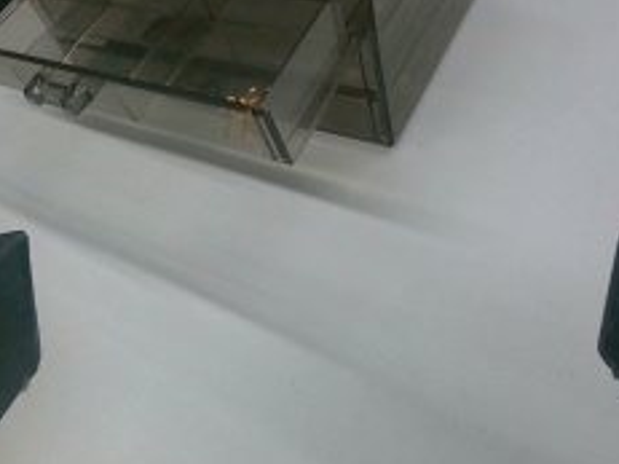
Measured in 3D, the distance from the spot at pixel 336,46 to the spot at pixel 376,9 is 0.023 metres.
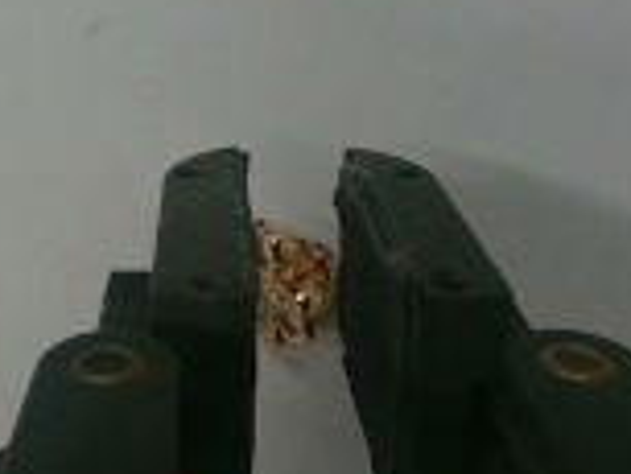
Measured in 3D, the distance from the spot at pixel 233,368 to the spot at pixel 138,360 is 0.008 metres.
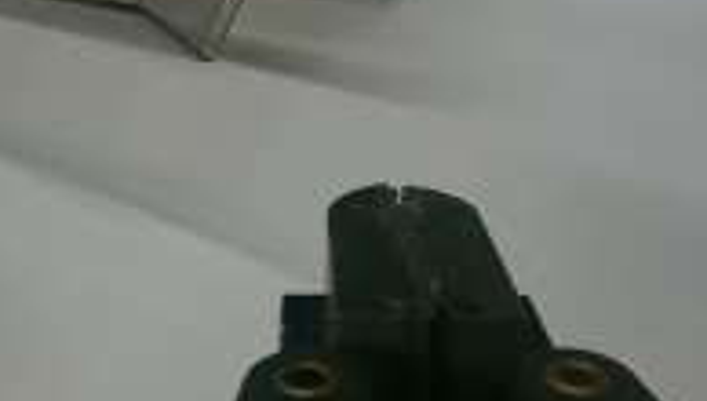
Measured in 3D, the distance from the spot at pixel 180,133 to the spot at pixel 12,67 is 0.122 metres.
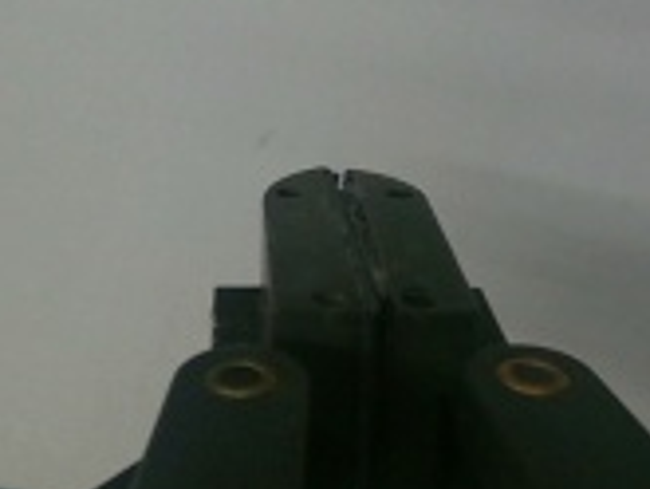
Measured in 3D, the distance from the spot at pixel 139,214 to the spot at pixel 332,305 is 0.113 metres.
